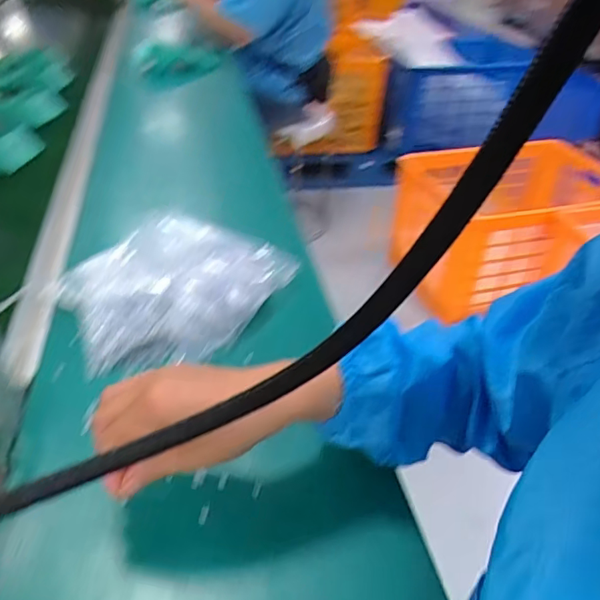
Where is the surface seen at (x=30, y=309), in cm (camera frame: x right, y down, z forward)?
(-27.7, 1.0, 54.4)

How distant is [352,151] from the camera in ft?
8.158

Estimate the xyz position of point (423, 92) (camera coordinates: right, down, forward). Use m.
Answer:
(0.506, -0.852, 2.177)

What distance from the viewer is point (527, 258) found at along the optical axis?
5.363 ft

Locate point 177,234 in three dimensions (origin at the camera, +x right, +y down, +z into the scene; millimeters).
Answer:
(-140, -74, 603)

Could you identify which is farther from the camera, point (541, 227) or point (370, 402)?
point (541, 227)

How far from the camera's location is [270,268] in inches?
23.20

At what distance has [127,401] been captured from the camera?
1.123 feet

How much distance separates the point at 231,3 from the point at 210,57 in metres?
0.222

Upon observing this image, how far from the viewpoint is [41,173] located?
84.8cm

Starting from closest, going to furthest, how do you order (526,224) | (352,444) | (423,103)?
(352,444)
(526,224)
(423,103)

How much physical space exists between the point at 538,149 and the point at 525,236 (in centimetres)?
81.3

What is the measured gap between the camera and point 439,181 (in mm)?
1793

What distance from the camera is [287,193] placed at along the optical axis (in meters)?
2.352

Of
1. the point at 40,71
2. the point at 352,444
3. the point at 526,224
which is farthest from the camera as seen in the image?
the point at 526,224

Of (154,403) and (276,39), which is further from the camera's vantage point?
(276,39)

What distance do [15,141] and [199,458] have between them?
26.75 inches

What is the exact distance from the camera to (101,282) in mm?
534

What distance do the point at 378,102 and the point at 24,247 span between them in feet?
6.429

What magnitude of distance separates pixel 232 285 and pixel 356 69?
208.5 cm

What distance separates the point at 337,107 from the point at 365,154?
29.8 cm

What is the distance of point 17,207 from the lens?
0.820 metres

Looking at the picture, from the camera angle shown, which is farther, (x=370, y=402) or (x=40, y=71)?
(x=40, y=71)
